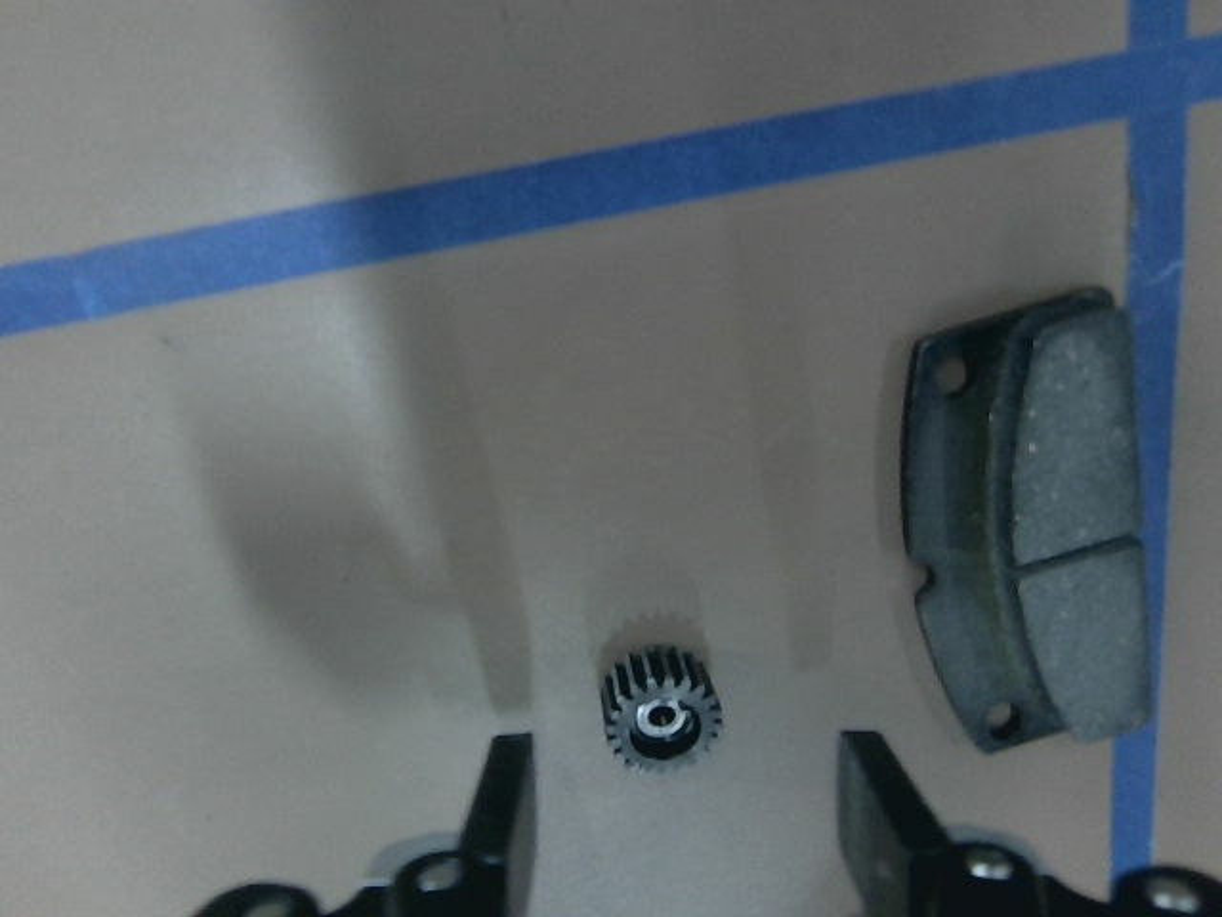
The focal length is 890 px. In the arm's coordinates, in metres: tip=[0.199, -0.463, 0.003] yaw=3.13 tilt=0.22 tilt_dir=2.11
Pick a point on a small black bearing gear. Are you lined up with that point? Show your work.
Small black bearing gear: pixel (659, 698)
Spot straight below the gripper: (681, 767)
Offset right in the image: about -0.003 m
Offset up in the image: about 0.014 m
Image right, in the arm's axes = (cos(yaw), sin(yaw)) = (cos(3.13), sin(3.13)) = (-1.000, 0.012)
Image up, in the arm's axes = (-sin(yaw), cos(yaw)) = (-0.012, -1.000)
Move = offset right * image right + offset up * image up = -0.003 * (-1.000, 0.012) + 0.014 * (-0.012, -1.000) = (0.003, -0.014) m
Target = tip + move = (0.199, -0.463) + (0.003, -0.014) = (0.202, -0.477) m
Length of the move = sqrt(0.003^2 + (-0.014)^2) = 0.014 m
Lined up (within 0.02 m)? 0.014 < 0.02, so yes
